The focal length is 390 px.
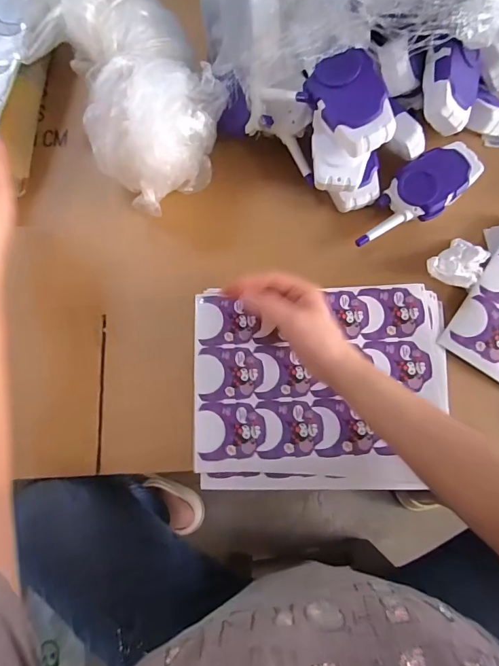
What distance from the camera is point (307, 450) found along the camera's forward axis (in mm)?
401

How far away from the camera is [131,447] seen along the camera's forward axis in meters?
0.429

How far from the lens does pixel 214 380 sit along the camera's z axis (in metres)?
0.422

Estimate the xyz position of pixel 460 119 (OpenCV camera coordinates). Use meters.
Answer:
(0.222, -0.225, 0.414)

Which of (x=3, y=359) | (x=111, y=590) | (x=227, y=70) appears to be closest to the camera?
(x=3, y=359)

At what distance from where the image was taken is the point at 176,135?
1.311 ft

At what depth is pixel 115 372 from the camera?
1.441 ft

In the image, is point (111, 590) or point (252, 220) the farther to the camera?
point (252, 220)

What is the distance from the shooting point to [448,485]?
31.4 cm

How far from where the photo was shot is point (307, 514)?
791 millimetres

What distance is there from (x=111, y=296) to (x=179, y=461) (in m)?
0.205

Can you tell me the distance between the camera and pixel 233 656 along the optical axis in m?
0.215

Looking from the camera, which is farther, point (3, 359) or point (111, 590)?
point (111, 590)

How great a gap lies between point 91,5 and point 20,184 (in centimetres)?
21.6

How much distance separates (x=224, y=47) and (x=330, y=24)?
5.07 inches

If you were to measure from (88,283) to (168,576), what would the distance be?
0.336 metres

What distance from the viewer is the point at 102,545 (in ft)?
1.301

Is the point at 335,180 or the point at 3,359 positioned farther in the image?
the point at 335,180

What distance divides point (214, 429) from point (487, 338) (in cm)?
30.8

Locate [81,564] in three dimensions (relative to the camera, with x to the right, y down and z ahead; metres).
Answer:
(-0.168, 0.230, 0.383)

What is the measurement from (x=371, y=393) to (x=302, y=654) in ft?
0.638

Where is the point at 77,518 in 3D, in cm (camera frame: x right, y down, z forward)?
(-17.5, 18.8, 39.2)

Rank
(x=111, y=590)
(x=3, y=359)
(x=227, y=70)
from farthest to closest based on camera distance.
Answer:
1. (x=227, y=70)
2. (x=111, y=590)
3. (x=3, y=359)
